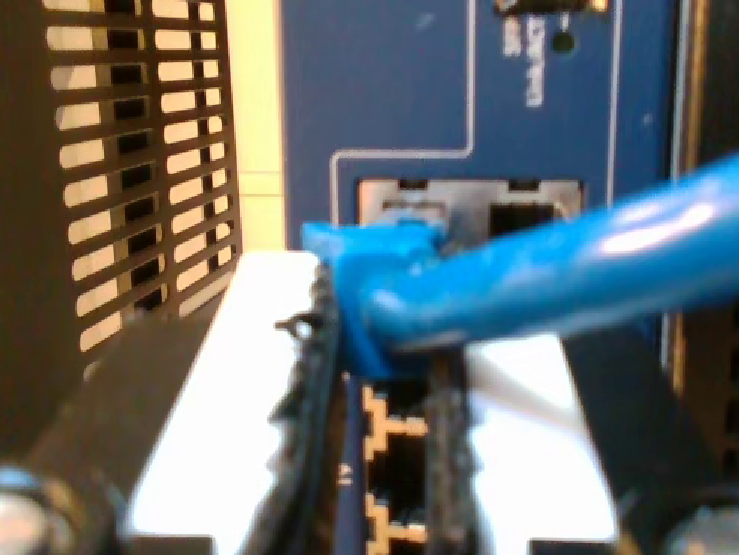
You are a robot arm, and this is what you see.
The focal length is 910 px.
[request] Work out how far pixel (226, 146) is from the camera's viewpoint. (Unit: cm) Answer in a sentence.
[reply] Along the camera's viewing axis, pixel (226, 146) is 51.3 centimeters out.
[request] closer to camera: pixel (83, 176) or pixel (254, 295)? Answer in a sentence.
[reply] For pixel (83, 176) versus pixel (254, 295), closer to the camera is pixel (254, 295).
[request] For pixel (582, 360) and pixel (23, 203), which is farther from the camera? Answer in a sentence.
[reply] Of the two, pixel (582, 360) and pixel (23, 203), the farther is pixel (23, 203).
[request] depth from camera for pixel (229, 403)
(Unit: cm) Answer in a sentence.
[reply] Pixel (229, 403) is at a depth of 7.9 centimeters.
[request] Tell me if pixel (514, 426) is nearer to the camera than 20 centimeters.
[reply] Yes
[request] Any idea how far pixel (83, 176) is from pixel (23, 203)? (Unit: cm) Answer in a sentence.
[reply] Measured in 3D, the distance from pixel (83, 176) to pixel (23, 203) is 4.1 centimeters.
